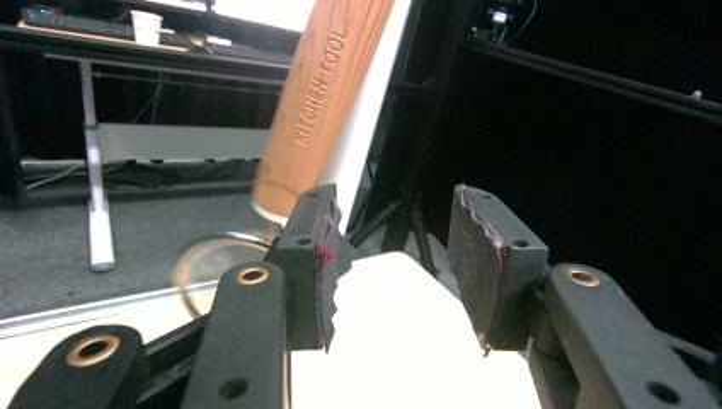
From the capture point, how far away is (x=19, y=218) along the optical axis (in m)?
1.293

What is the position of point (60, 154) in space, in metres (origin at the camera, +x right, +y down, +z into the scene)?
(-1.321, -0.223, 1.610)

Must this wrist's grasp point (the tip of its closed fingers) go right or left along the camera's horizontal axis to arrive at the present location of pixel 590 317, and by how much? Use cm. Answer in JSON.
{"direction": "right", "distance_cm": 2.7}

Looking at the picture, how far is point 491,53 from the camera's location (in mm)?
1174

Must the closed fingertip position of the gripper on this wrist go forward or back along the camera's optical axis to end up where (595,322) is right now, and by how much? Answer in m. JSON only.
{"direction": "back", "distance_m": 0.056}

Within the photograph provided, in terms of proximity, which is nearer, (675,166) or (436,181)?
(675,166)

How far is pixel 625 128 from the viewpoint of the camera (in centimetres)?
98.3

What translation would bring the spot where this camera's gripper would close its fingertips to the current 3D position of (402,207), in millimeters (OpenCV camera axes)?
(146, 1, 1272)

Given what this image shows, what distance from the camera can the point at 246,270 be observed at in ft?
0.237

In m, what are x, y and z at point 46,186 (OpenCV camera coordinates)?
(-1.270, -0.074, 1.481)

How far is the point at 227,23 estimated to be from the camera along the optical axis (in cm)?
133.3

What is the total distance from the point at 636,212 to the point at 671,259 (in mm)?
143

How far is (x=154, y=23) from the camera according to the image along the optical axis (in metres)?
0.971

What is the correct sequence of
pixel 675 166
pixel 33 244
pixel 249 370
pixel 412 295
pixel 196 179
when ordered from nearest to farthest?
pixel 249 370 < pixel 412 295 < pixel 675 166 < pixel 33 244 < pixel 196 179

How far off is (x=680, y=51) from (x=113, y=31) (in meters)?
1.471

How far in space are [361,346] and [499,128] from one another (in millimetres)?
1008

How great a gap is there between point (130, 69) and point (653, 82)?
67.36 inches

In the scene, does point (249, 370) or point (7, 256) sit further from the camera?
point (7, 256)

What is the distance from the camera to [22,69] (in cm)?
140.4

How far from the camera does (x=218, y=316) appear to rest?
60 mm

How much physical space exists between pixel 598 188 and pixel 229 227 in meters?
1.322

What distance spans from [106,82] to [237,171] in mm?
689

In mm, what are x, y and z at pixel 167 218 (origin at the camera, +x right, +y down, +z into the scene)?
(-779, 57, 1484)

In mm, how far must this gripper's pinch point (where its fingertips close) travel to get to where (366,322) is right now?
438

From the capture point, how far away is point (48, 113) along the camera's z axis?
151.3 cm

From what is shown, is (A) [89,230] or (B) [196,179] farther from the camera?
(B) [196,179]

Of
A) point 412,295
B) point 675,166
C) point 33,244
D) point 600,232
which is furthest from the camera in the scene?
point 33,244
